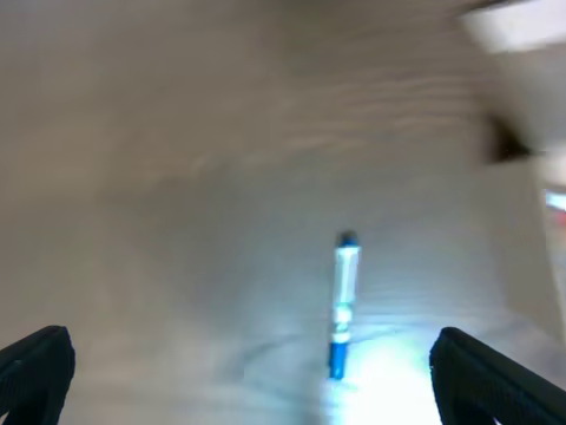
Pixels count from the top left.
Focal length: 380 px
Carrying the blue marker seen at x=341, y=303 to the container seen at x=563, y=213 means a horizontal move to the right in the frame.
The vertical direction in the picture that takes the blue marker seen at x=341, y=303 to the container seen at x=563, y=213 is up.
